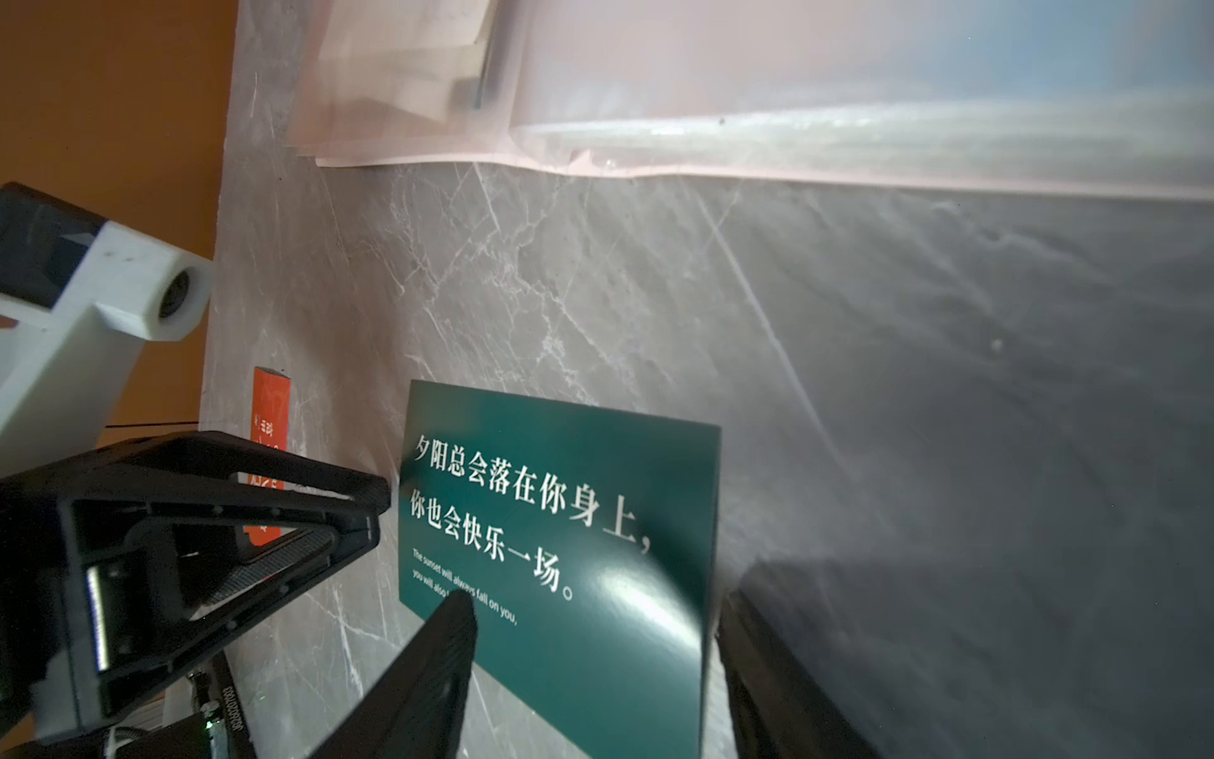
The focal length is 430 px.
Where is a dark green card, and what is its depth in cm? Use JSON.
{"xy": [558, 501], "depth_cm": 13.3}
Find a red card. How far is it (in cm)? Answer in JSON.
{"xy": [272, 386], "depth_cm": 31.3}
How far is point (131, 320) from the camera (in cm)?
13.8
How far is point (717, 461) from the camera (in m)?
0.102
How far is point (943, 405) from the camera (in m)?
0.076
